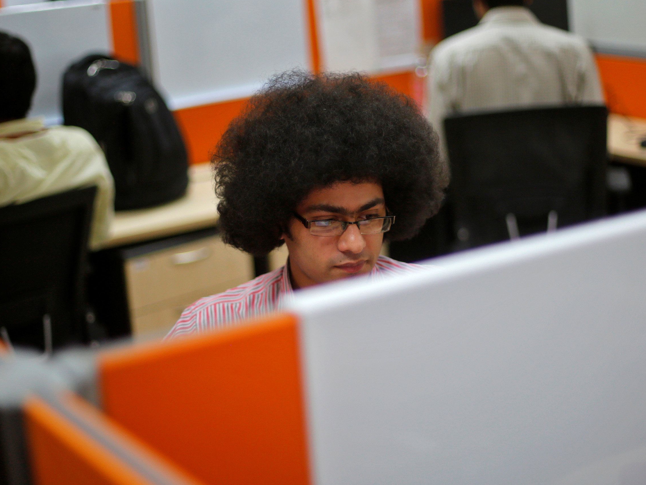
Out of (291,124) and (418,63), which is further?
(418,63)

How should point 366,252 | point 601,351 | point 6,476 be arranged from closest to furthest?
point 6,476 → point 601,351 → point 366,252

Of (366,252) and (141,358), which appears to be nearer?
(141,358)

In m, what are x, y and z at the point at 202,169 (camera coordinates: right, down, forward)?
(-0.41, -0.25, 3.25)

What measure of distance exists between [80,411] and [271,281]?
77 cm

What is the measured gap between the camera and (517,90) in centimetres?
287

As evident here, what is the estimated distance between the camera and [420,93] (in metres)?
3.63

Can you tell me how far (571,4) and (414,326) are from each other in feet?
10.5

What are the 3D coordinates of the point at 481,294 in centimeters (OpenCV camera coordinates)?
(13, 4, 78)

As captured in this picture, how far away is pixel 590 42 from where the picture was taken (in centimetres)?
369

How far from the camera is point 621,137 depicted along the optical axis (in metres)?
3.28

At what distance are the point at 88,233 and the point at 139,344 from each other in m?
1.65

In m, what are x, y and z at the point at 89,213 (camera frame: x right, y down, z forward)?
(-0.55, -0.07, 2.29)

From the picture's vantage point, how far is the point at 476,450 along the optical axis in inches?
32.6

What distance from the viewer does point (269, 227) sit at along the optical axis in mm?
1470

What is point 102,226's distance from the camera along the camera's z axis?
2.51 m

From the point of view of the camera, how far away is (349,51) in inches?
137

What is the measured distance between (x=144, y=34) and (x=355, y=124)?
193cm

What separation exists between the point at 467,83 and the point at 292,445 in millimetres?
2259

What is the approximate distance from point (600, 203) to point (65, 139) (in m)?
1.40

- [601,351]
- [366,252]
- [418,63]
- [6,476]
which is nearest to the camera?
[6,476]

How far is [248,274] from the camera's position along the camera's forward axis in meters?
2.90

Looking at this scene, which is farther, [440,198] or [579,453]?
[440,198]
